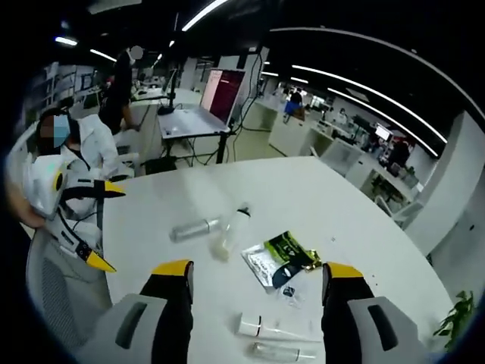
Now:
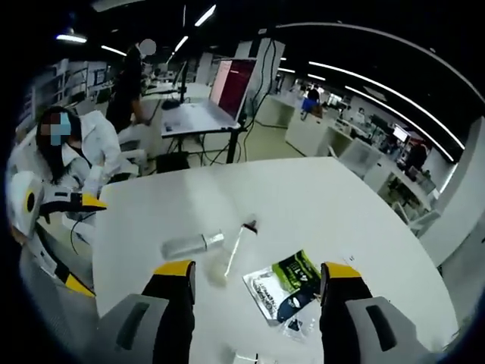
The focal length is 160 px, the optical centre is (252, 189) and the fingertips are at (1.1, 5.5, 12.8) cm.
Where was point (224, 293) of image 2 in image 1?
[226, 266]
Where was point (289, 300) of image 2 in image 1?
[281, 270]
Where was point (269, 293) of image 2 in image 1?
[263, 264]
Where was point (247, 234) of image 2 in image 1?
[241, 218]
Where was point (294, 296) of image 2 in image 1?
[285, 267]
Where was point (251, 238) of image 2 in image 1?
[245, 221]
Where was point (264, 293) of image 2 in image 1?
[260, 264]
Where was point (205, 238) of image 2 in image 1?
[208, 221]
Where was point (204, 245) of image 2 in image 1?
[207, 227]
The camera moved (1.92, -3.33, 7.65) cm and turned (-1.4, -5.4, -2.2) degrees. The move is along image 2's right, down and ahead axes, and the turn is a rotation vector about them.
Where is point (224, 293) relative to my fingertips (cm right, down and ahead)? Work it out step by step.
In image 1: (226, 266)
Lens distortion: too large to triangulate
Estimated depth ≈ 24.2 cm
Right of the camera ≈ -5.0 cm
Down from the camera ≈ 18.9 cm
From the fingertips = (right, down, depth) - fingertips = (-5.0, 18.9, 24.2) - (1.1, 5.5, 12.8) = (-6.1, 13.4, 11.4) cm
Between the fingers? no
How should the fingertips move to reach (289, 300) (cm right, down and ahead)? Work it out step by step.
In image 1: (281, 270)
Lens distortion: too large to triangulate
Estimated depth ≈ 24.6 cm
Right of the camera ≈ 7.1 cm
Down from the camera ≈ 21.3 cm
From the fingertips = (right, down, depth) - fingertips = (7.1, 21.3, 24.6) - (1.1, 5.5, 12.8) = (6.0, 15.8, 11.8) cm
Between the fingers? no
